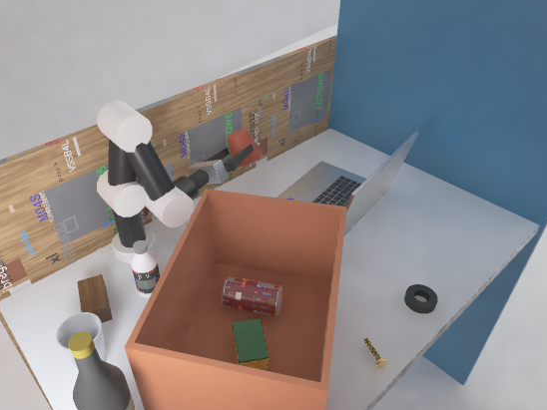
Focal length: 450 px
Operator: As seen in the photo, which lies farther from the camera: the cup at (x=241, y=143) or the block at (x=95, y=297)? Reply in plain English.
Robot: Between the cup at (x=241, y=143) and the block at (x=95, y=297), the object deeper in the scene is the cup.
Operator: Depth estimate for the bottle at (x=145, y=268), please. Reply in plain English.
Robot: The bottle at (x=145, y=268) lies at roughly 952 mm from the camera.
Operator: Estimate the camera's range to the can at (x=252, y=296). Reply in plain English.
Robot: The can at (x=252, y=296) sits 944 mm from the camera.
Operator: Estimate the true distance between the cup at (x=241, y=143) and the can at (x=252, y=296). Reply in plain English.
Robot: The distance of the cup at (x=241, y=143) from the can at (x=252, y=296) is about 431 mm.
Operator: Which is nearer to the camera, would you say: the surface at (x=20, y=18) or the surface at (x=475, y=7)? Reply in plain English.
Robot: When the surface at (x=20, y=18) and the surface at (x=475, y=7) are compared by distance to the camera, the closer is the surface at (x=475, y=7).
